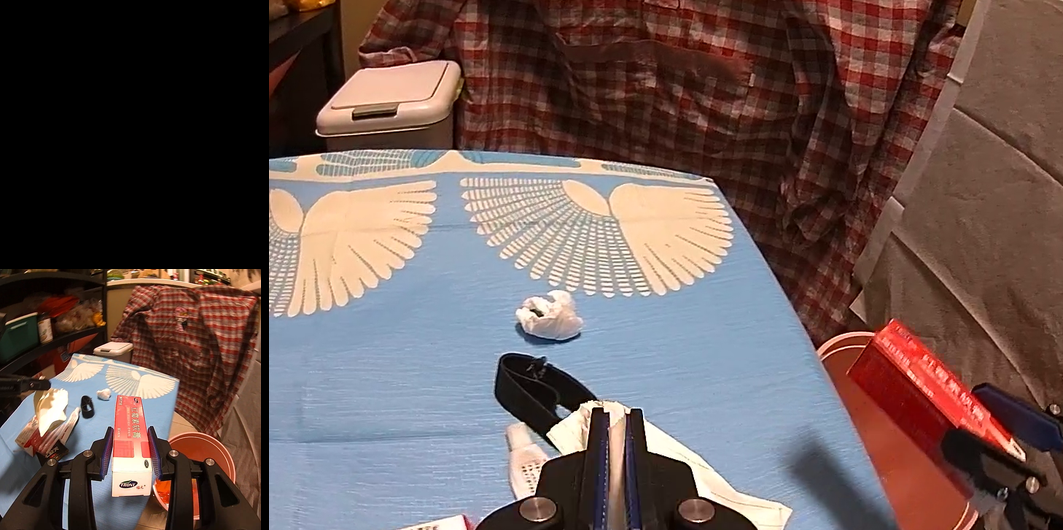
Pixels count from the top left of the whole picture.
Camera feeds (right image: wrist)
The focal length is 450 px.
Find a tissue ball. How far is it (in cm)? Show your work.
Position in the image: (548, 318)
Edges: (518, 325), (575, 312)
Apparent size = sqrt((575 - 518)**2 + (325 - 312)**2) = 58 px
Actual size ~ 4.1 cm
Distance = focal length * actual size / apparent size = 450 * 4.1 / 58 = 31.8 cm
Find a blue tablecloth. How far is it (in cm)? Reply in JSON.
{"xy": [363, 389], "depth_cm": 25.1}
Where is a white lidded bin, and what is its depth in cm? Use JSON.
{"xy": [392, 108], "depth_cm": 48.4}
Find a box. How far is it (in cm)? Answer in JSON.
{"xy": [925, 393], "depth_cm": 16.0}
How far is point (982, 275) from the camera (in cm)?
38.0
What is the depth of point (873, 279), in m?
0.549
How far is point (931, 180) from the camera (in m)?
0.441
